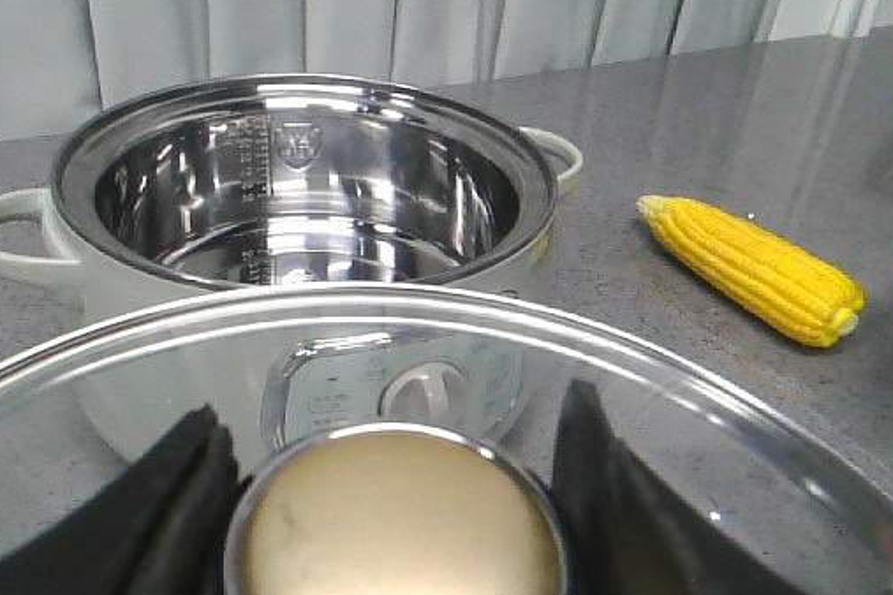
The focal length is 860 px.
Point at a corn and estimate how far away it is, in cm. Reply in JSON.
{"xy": [811, 300], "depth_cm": 52.6}
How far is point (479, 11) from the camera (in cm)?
89.1
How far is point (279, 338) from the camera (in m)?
0.19
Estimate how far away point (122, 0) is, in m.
0.70
